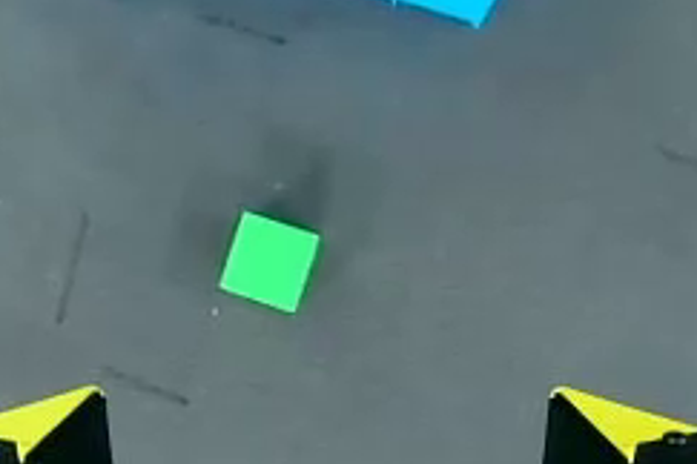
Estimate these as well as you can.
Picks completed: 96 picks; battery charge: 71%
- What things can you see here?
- A green block, part of a blue object, a grey surface with dark marks, and two black and yellow gripper fingers.
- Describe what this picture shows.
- A gripper with two fingers is above a grey, marked surface that holds a green block, with a bright blue object partly visible at the top edge.
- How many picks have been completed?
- 96 picks
- Give your best guess for how wide the green cube at (271, 262) is. Give it in cm. A rough figure will do. Use a full sentence.
- The real-world width of the green cube at (271, 262) is close to 3 centimetres.
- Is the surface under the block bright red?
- No, the surface is grey.
